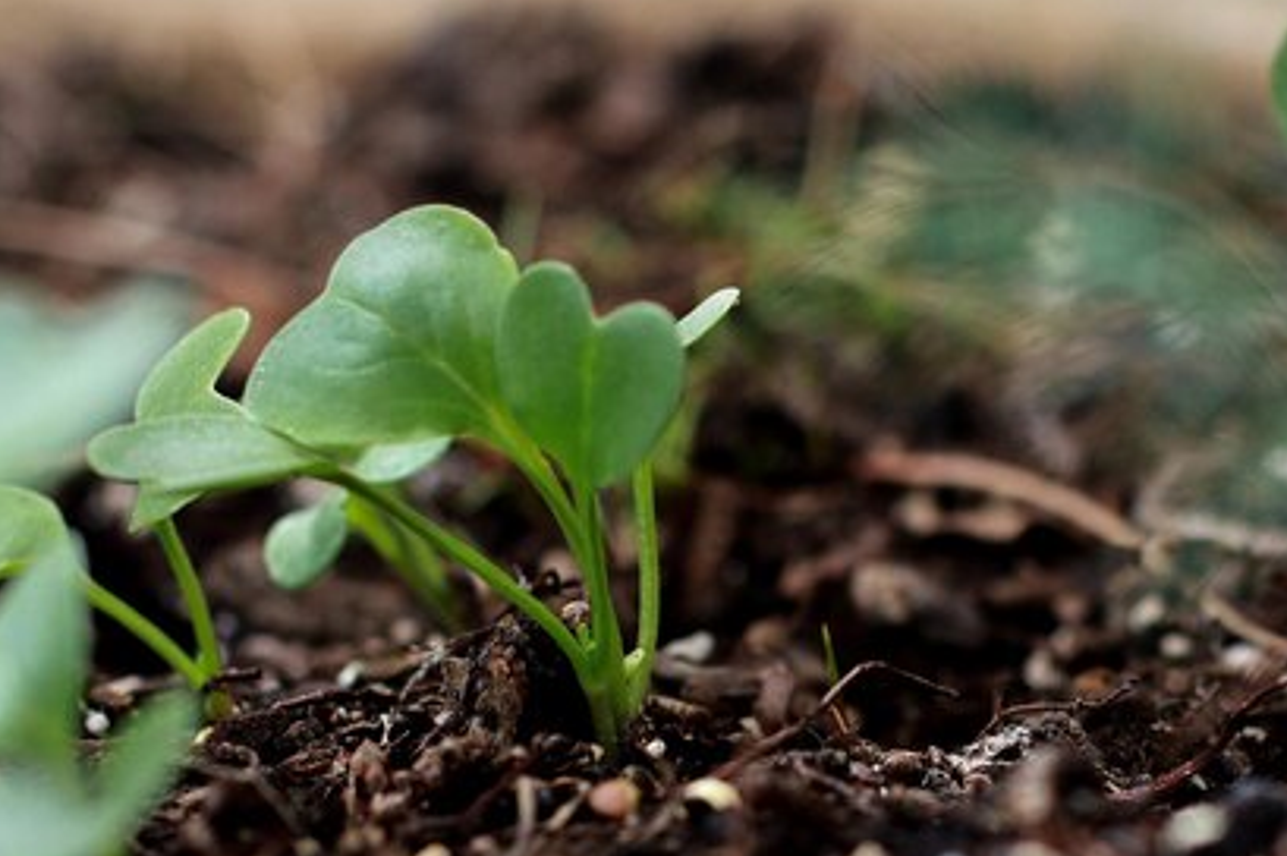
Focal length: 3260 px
[request] Measure the green leaf at pixel (x=4, y=379) to the pair of cotyledon leaves at pixel (x=404, y=382), straight line. No need to be exact.
[reply] 0.05 meters
[request] Compute the depth of the pair of cotyledon leaves at pixel (x=404, y=382) in camera coordinates. No need to be exact.
[reply] 0.26 meters
[request] Tell me which of the twig at pixel (x=1008, y=489) and the green leaf at pixel (x=4, y=379) sits nearer to the lens.
[reply] the green leaf
[request] what is the distance from camera to the spot at pixel (x=1228, y=637) minus the distance to the spot at pixel (x=372, y=303)
No need to be exact.
[reply] 0.06 meters
[request] Judging by depth only, is the spot at pixel (x=77, y=398) nearer to the viewer than the plant stem at pixel (x=467, y=561)? (Y/N)
[reply] Y
[request] Report the depth value at the spot at pixel (x=67, y=369). No need to be exact.
[reply] 0.22 meters
[request] So how far is the plant stem at pixel (x=467, y=561) from the spot at pixel (x=1228, y=637)? No need to be exact.
[reply] 0.09 meters
